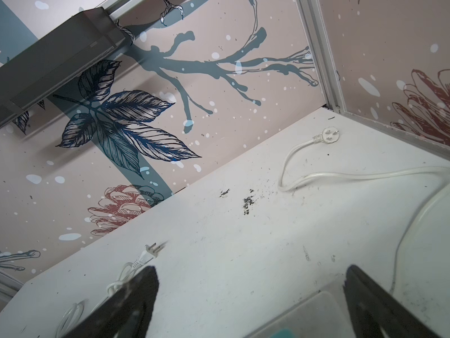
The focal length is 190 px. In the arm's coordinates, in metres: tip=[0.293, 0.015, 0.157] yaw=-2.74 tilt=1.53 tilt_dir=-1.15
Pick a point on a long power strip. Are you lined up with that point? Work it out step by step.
Long power strip: pixel (303, 316)
Going straight down, the gripper lands: below the picture
Error right in the picture ≈ -0.012 m
Error up in the picture ≈ 0.043 m
Picture right, in the arm's axes = (cos(yaw), sin(yaw)) = (cos(-2.74), sin(-2.74)) = (-0.920, -0.391)
Picture up, in the arm's axes = (-sin(yaw), cos(yaw)) = (0.391, -0.920)
Move = error right × picture right + error up × picture up = -0.012 × (-0.920, -0.391) + 0.043 × (0.391, -0.920) = (0.028, -0.035) m
Goal = tip + move = (0.293, 0.015) + (0.028, -0.035) = (0.321, -0.020) m
Distance to move = √(0.028² + (-0.035)²) = 0.045 m
Lined up (within 0.02 m)? 0.045 ≥ 0.02, so no
